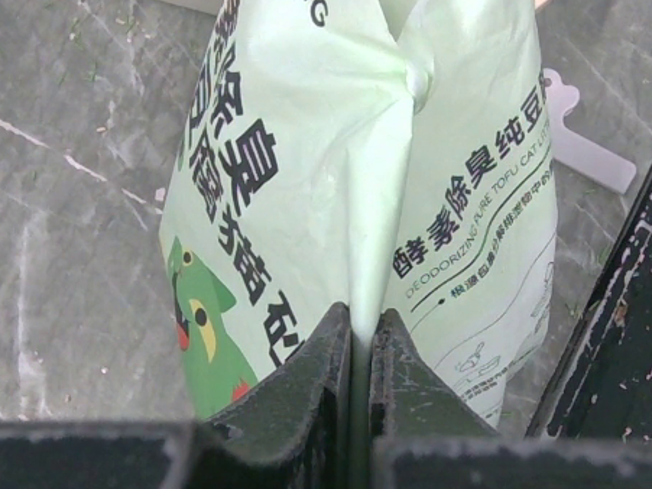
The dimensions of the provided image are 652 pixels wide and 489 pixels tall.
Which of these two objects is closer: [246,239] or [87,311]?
[246,239]

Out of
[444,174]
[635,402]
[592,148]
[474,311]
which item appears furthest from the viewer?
[592,148]

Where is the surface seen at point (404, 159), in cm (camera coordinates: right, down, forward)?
(1.8, -1.9, 14.2)

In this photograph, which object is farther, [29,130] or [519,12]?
[29,130]

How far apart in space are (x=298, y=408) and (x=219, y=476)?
47 millimetres

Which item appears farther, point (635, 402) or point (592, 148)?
point (592, 148)

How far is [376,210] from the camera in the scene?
140 millimetres

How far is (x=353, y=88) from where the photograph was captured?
0.153 m

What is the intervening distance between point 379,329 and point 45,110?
347 millimetres

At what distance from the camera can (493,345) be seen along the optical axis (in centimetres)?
22.2

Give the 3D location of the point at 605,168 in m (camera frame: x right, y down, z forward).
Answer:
(0.172, -0.047, 0.368)

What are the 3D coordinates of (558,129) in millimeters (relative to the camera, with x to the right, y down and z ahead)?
(144, -71, 373)

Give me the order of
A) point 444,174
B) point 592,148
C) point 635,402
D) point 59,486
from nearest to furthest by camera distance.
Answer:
1. point 59,486
2. point 444,174
3. point 635,402
4. point 592,148

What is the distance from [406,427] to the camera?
0.252ft

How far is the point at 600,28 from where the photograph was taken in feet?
1.300

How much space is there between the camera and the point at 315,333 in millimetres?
121

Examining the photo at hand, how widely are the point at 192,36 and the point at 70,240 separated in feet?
0.485

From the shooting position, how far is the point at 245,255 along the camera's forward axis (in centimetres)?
19.5

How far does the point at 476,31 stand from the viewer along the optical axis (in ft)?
0.542

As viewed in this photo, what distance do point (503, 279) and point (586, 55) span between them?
0.836 ft

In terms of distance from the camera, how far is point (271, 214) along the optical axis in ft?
0.587

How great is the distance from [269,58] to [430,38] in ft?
0.143

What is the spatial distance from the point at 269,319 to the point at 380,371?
0.311 feet
